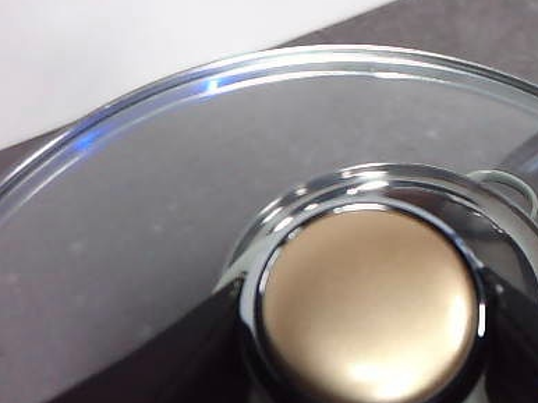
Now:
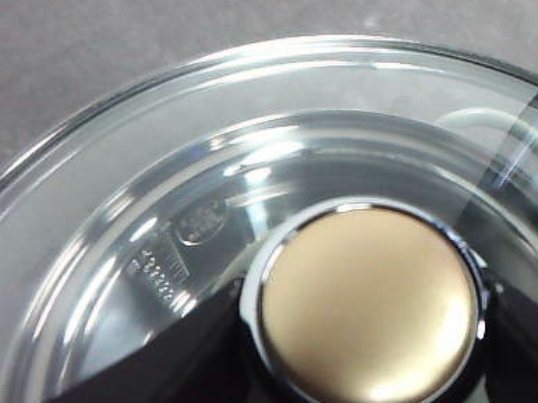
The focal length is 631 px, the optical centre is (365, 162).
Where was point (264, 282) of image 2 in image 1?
moved
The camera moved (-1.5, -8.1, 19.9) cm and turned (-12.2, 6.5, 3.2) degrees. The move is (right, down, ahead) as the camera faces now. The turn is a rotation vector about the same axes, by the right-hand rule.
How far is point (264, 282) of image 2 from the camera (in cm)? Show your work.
Match in image 1: it moved, so can't triangulate
Estimated depth ≈ 10.4 cm
